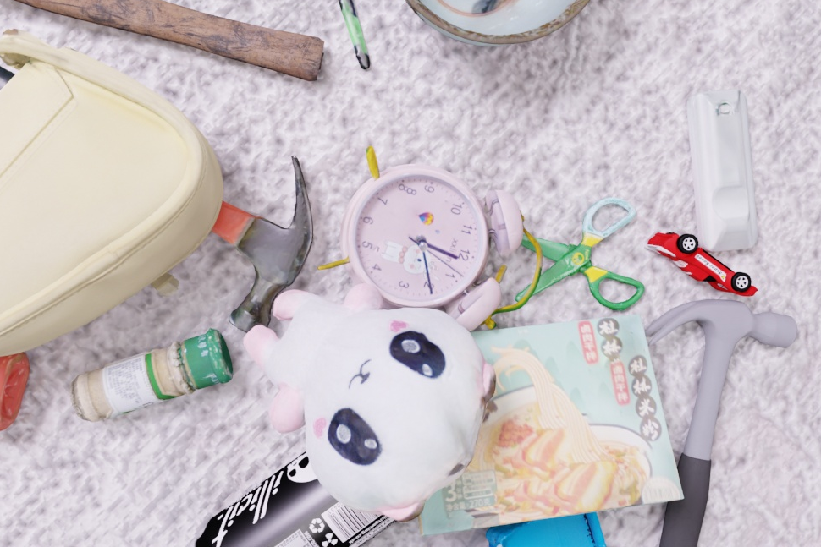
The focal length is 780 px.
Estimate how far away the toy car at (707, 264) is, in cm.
63.3
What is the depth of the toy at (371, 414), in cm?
52.2
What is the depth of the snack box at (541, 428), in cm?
59.0
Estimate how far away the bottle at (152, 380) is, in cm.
57.0
